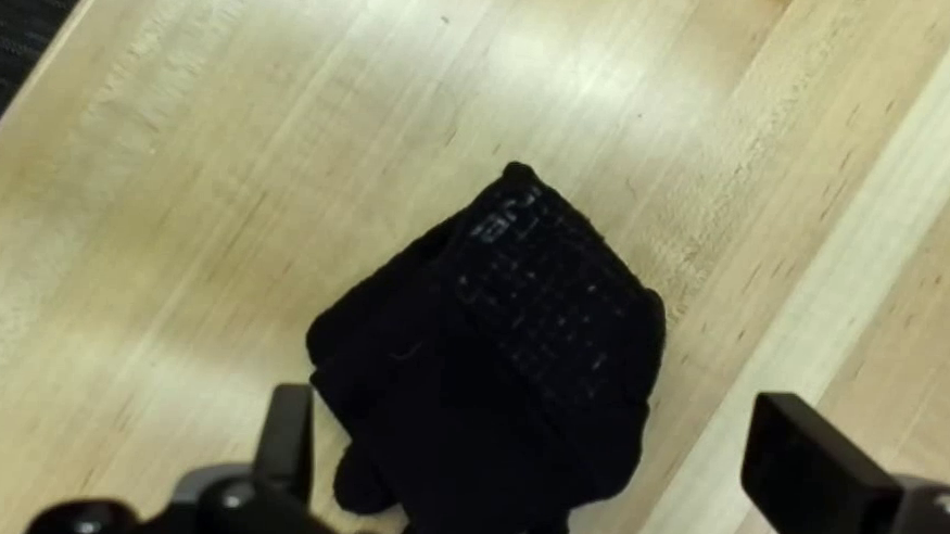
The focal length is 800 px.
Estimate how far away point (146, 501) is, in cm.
26.9
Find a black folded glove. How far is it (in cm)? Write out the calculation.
Position in the image: (496, 405)
Opposite edges: (382, 513), (617, 256)
Size in pixels = √((617 - 382)² + (513 - 256)²) = 348 px
Real size ≈ 11.2 cm
Distance from the camera = focal length · real size / size in pixels = 800 · 11.2 / 348 = 25.7 cm
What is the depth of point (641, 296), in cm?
23.3
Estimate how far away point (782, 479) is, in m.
0.147
